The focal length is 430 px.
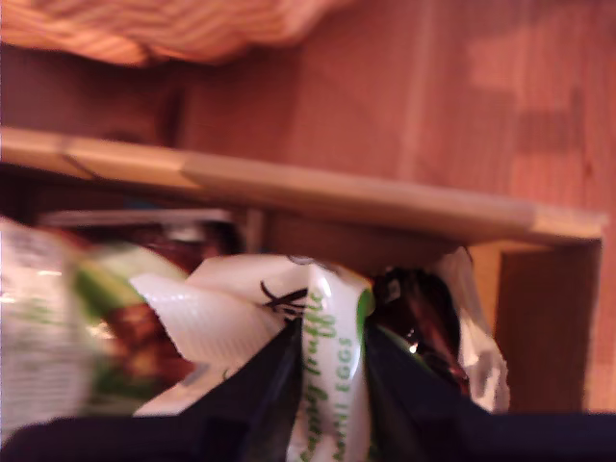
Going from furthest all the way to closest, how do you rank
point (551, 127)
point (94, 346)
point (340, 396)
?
point (551, 127) > point (94, 346) > point (340, 396)

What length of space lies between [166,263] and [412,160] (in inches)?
4.69

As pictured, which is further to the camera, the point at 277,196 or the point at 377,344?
the point at 277,196

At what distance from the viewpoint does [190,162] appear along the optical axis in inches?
5.48

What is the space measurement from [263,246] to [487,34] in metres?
0.15

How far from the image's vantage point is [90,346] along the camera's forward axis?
0.480 ft

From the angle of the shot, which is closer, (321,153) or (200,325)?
(200,325)

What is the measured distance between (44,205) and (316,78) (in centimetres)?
14.2

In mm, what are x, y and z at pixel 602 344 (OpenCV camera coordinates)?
(127, 48, 193)

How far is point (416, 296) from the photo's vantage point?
0.15 metres

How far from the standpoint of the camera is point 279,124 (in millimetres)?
207

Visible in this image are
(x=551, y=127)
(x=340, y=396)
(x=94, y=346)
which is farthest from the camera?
(x=551, y=127)

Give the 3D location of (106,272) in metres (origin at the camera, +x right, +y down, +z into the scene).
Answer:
(-0.071, 0.012, 0.149)

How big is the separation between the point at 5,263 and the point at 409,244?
0.15m

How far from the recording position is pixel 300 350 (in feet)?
0.38

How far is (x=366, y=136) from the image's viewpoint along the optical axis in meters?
0.20

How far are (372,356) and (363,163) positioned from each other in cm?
11.9

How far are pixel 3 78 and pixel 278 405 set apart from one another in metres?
0.22

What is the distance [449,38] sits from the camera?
207mm

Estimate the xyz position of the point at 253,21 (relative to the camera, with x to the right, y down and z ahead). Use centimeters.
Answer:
(-1.9, -6.9, 14.0)

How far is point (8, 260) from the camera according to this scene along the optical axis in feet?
0.47

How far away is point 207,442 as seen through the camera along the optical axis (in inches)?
2.22
